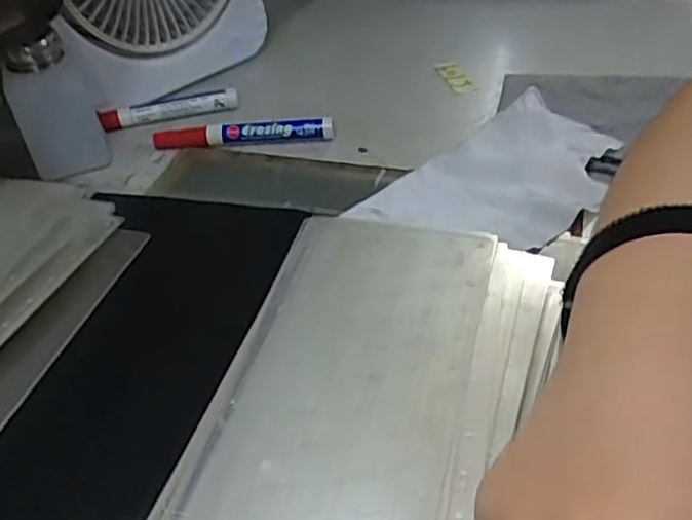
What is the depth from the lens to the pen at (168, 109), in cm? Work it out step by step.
Edges: (99, 122), (237, 97)
True span across the line of sight ≈ 11.6 cm
Span in pixels = √((237 − 99)² + (122 − 97)²) = 140 px
Focal length ≈ 670 px
Depth = focal length × true span / span in pixels = 670 × 11.6 / 140 = 55.5 cm
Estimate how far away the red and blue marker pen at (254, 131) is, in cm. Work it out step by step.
Edges: (152, 139), (333, 128)
True span across the line of sight ≈ 14.0 cm
Span in pixels = √((333 − 152)² + (139 − 128)²) = 181 px
Depth = focal length × true span / span in pixels = 670 × 14.0 / 181 = 51.8 cm
